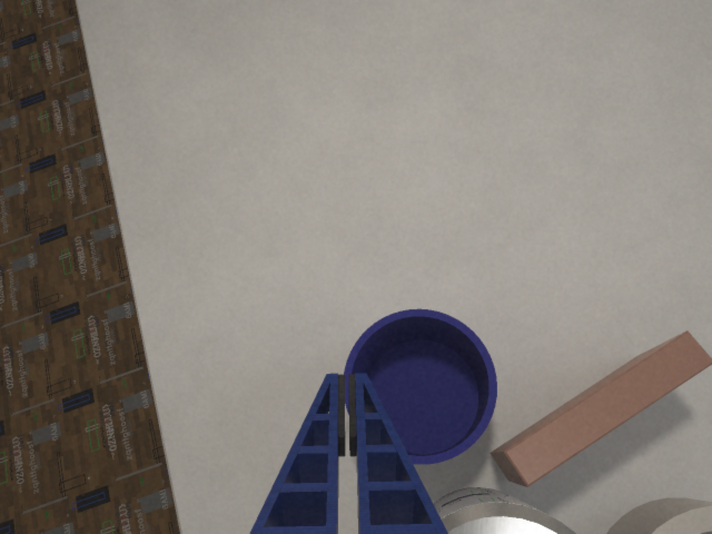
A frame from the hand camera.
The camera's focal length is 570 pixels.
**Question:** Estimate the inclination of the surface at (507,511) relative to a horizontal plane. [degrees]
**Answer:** 44

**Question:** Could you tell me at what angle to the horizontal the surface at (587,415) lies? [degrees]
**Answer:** 0

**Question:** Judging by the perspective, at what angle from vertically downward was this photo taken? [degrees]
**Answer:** 20

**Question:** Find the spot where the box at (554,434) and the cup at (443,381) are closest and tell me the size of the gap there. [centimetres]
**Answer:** 1.1

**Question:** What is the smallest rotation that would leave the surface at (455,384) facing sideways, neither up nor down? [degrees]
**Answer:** 90

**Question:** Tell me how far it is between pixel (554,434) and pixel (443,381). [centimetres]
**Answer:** 7.9

